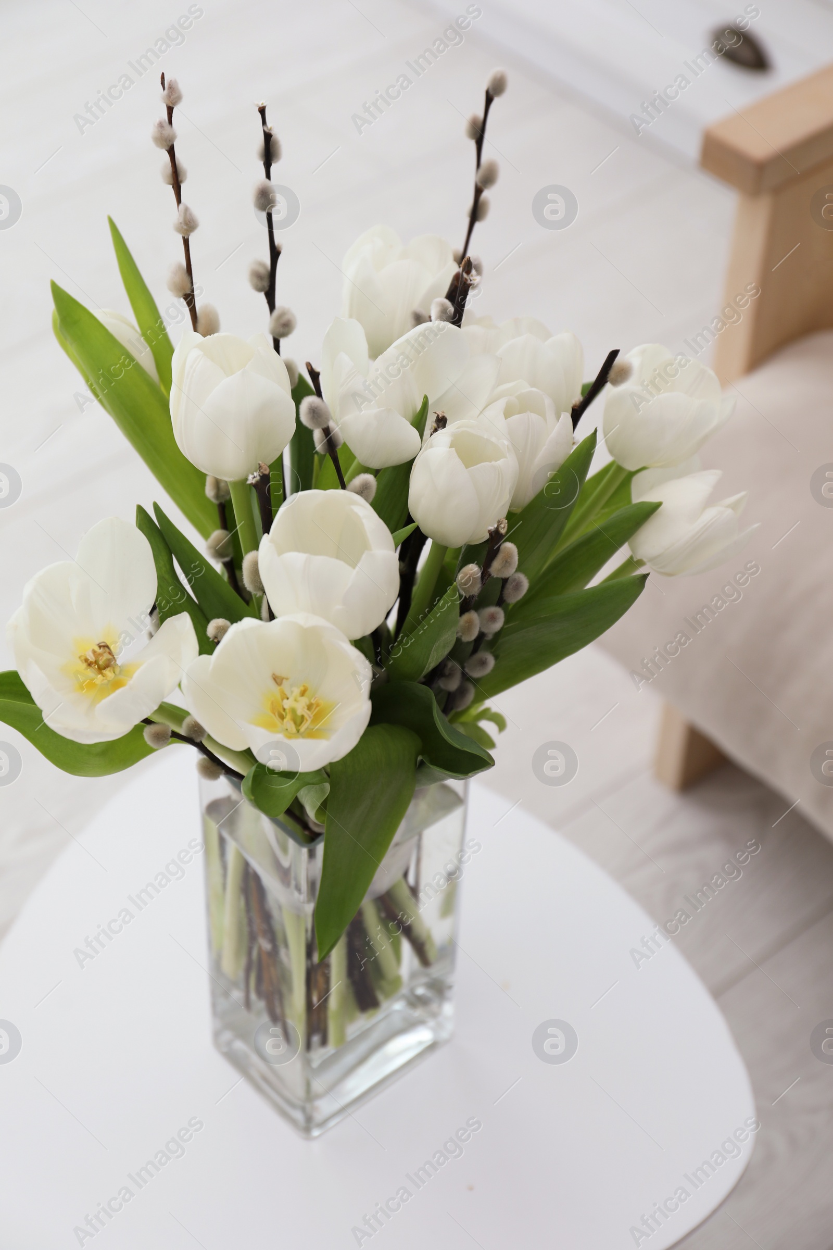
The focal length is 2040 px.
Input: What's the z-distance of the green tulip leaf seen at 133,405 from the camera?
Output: Approximately 36.3in
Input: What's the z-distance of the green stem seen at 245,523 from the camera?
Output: Approximately 35.5in
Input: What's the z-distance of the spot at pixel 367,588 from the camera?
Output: Approximately 31.4in
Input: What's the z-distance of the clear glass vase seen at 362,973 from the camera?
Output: Approximately 41.1in
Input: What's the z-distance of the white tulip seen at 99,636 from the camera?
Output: Approximately 33.8in
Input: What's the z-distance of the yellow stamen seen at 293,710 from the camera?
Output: Approximately 33.1in
